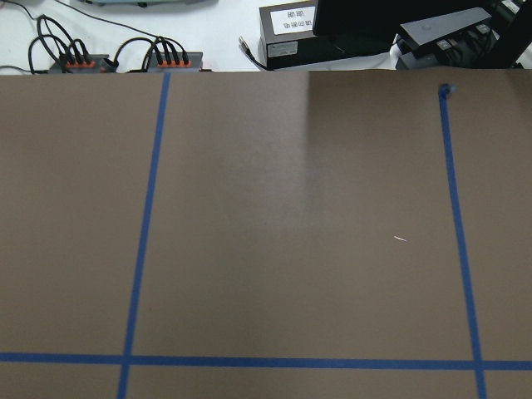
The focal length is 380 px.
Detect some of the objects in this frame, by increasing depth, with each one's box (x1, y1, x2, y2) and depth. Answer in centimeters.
1. black power supply box: [259, 0, 348, 69], 63.2 cm
2. black electronic device: [396, 2, 532, 69], 63.3 cm
3. black electronic device: [146, 52, 203, 73], 66.8 cm
4. black electronic device: [47, 54, 116, 74], 67.8 cm

